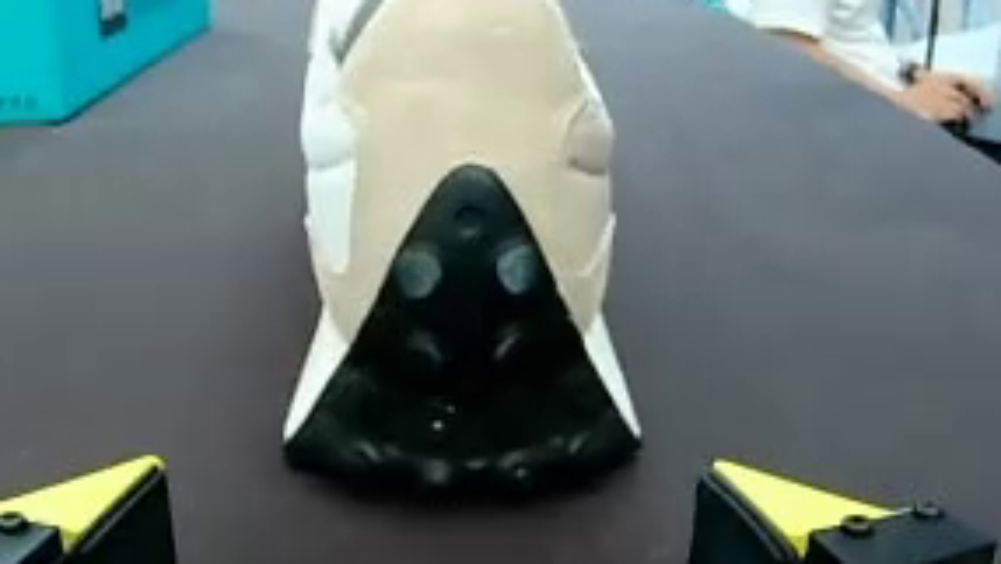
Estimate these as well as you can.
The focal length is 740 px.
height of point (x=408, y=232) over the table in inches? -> 2.9 inches
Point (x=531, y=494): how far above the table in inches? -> 0.0 inches
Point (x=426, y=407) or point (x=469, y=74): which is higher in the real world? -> point (x=469, y=74)
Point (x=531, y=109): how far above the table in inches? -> 3.8 inches
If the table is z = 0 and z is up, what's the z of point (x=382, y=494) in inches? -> 0.0 inches
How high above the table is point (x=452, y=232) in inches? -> 3.0 inches
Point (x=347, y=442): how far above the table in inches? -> 0.6 inches
